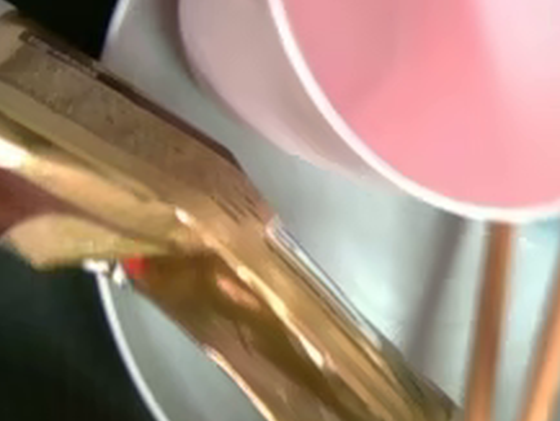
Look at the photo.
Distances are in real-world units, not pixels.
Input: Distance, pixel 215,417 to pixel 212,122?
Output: Approximately 6.7 centimetres.
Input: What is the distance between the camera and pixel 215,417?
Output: Approximately 19.2 centimetres.
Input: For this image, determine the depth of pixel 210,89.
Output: Approximately 18.1 centimetres.
